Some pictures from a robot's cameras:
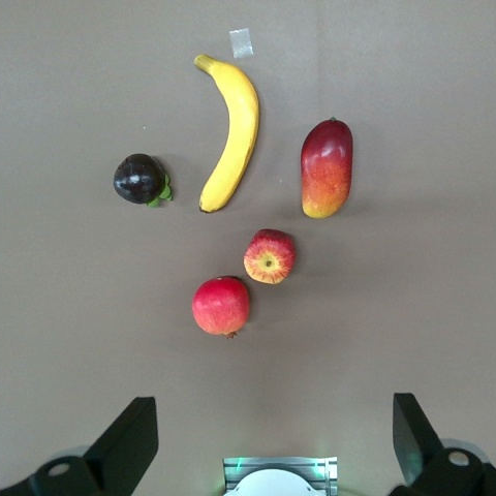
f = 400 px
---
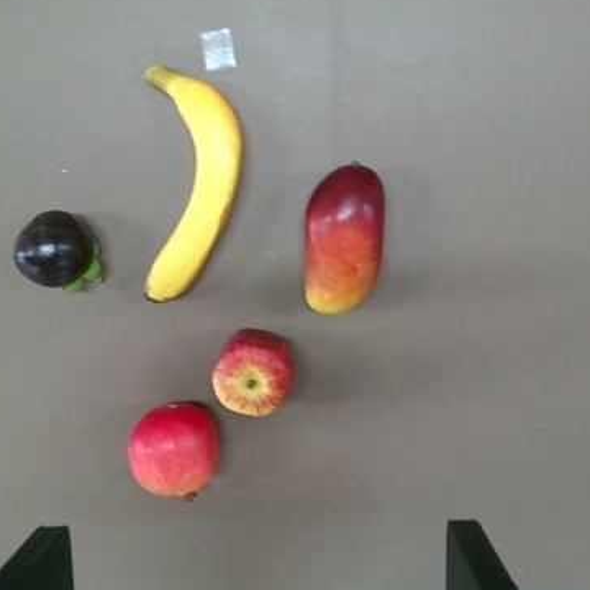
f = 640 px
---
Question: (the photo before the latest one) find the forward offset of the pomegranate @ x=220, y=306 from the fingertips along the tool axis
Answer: 36.2 centimetres

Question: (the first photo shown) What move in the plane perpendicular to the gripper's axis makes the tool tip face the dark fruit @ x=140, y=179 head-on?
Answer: 19.1 centimetres to the left / 12.3 centimetres up

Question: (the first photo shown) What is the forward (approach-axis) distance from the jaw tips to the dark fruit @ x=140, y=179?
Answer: 33.9 centimetres

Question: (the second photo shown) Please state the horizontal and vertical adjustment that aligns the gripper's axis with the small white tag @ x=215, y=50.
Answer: 6.1 centimetres to the left / 23.0 centimetres up

